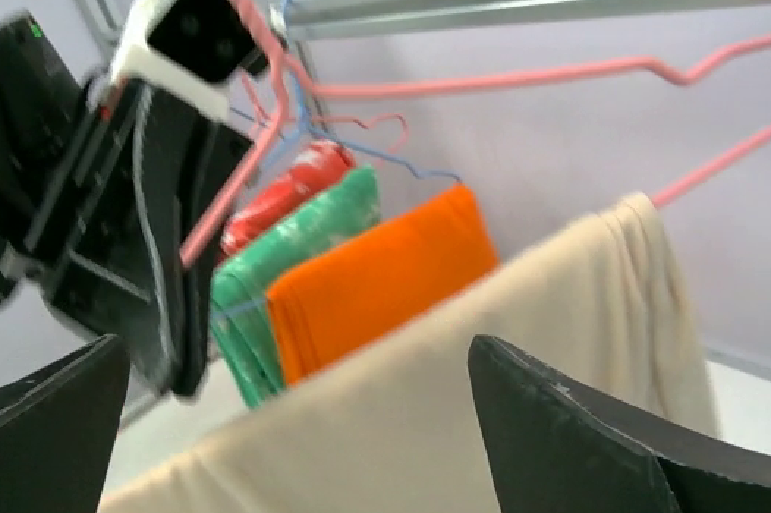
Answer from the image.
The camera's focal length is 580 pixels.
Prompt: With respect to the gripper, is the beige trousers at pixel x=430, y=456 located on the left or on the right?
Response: right

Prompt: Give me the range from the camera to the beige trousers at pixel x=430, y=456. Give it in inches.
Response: 10.2

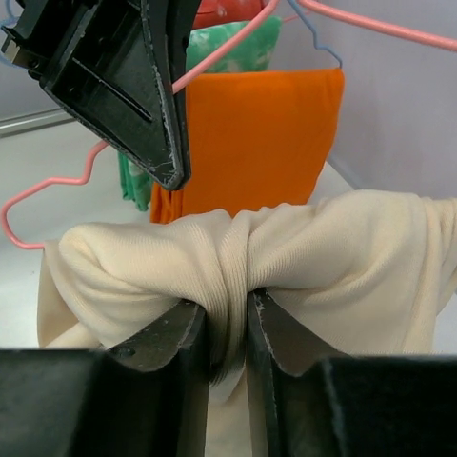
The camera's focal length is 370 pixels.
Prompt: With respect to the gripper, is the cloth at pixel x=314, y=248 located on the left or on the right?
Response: right

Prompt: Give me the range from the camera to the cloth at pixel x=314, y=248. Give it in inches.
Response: 5.2

